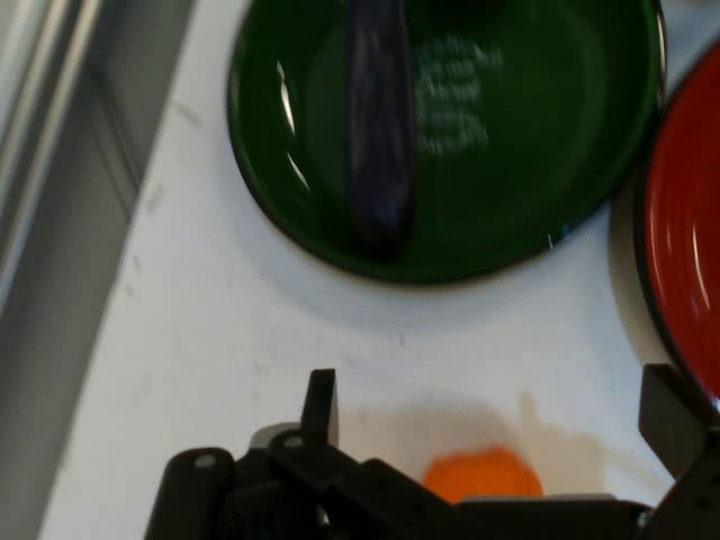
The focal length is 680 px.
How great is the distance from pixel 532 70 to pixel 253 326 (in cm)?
20.8

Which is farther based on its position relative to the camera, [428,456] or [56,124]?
[56,124]

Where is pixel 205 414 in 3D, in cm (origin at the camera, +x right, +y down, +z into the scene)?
(-8.7, 8.1, 38.1)

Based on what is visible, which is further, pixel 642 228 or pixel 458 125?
pixel 458 125

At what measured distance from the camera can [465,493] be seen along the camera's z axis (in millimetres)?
291

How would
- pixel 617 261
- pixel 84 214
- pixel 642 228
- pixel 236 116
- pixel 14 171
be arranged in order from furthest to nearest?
pixel 84 214 > pixel 14 171 > pixel 236 116 > pixel 617 261 > pixel 642 228

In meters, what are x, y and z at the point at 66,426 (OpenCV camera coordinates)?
(-0.311, 0.167, 0.727)

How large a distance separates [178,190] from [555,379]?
0.243m

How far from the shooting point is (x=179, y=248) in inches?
16.00

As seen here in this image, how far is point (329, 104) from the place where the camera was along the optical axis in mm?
395

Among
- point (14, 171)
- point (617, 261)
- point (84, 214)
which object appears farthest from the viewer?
point (84, 214)

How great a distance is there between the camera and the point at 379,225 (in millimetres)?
331

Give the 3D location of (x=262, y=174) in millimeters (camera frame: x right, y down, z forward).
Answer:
(-54, -52, 371)

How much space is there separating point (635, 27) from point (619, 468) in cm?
21.3

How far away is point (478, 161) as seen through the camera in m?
0.366

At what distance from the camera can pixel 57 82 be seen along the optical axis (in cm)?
50.8

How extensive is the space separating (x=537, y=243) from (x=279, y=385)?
0.157 meters

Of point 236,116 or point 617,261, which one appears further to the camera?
point 236,116

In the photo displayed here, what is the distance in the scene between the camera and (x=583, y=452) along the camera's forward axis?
326 mm

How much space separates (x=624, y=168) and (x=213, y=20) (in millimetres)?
266

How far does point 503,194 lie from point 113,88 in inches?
18.77

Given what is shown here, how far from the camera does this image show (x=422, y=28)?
389 millimetres

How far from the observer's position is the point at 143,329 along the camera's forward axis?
0.402 meters
